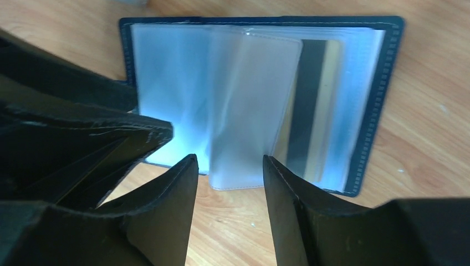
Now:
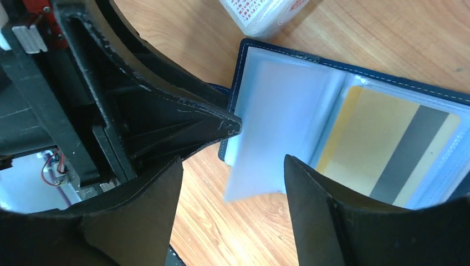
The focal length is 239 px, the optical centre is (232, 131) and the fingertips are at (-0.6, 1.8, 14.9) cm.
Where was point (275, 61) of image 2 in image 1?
[160, 32]
